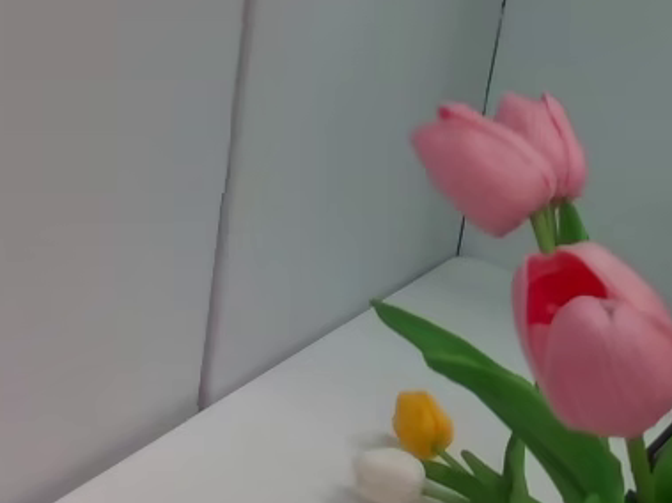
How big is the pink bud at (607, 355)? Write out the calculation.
Actual size ≈ 4.2 cm
Edge pixels: (545, 255), (651, 425)
Size in pixels = √((651 - 545)² + (425 - 255)²) = 200 px
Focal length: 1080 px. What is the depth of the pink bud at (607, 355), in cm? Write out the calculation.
Depth = focal length × actual size / size in pixels = 1080 × 4.2 / 200 = 22.7 cm
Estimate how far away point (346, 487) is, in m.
0.672
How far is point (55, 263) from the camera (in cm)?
57.6
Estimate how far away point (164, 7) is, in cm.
60.4
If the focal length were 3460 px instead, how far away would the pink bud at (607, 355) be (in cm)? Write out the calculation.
Depth = focal length × actual size / size in pixels = 3460 × 4.2 / 200 = 72.7 cm
